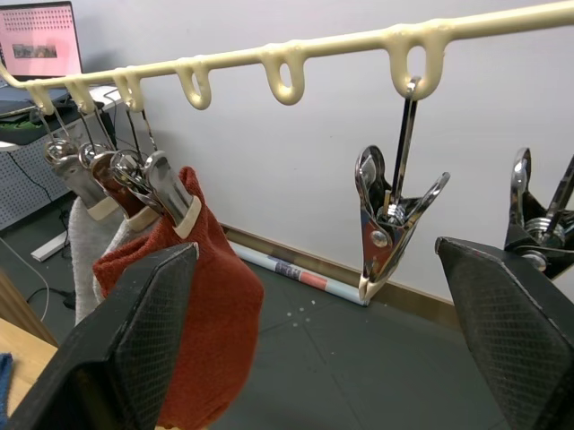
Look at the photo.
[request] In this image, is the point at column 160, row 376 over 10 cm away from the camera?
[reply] No
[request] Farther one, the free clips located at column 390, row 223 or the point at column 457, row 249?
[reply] The free clips located at column 390, row 223
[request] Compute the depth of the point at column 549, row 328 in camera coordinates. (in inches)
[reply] Around 2.5 in
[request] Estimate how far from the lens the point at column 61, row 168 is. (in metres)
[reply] Around 0.186 m
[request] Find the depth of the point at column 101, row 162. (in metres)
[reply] Around 0.168 m
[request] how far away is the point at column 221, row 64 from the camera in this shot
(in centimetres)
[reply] Around 12.8 cm
